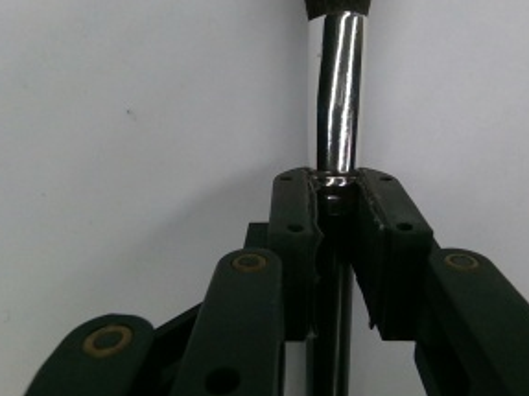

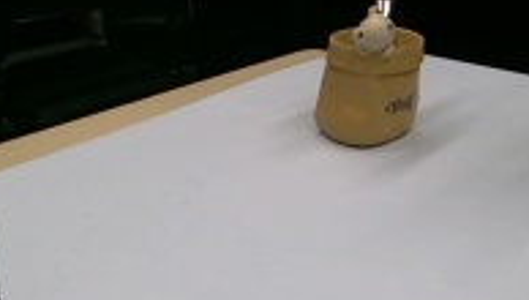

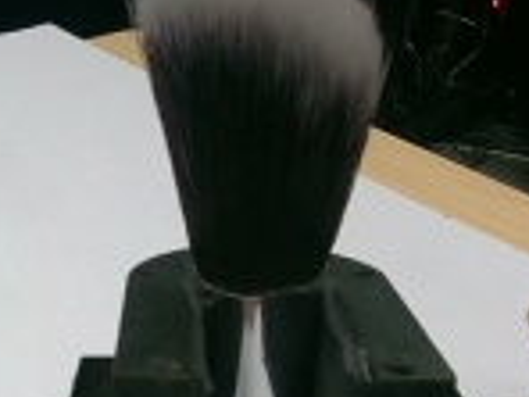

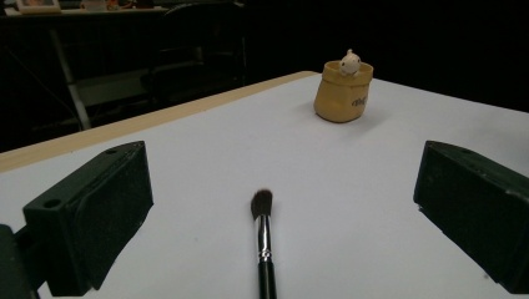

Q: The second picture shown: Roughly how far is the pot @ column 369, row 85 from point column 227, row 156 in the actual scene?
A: 122 millimeters
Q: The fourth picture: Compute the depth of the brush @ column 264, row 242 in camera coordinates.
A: 215 millimeters
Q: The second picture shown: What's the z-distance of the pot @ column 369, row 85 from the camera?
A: 457 millimeters
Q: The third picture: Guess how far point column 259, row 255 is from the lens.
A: 78 millimeters
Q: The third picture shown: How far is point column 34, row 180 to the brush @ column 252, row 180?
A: 399 millimeters
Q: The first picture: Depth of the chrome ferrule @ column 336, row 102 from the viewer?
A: 86 millimeters
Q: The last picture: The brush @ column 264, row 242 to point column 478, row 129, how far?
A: 401 millimeters
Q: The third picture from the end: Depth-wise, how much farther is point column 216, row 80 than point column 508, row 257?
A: 371 millimeters
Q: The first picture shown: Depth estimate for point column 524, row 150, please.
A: 115 millimeters
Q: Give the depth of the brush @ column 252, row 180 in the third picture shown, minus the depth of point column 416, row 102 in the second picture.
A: -416 millimeters
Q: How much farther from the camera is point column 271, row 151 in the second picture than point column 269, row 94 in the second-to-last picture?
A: 408 millimeters
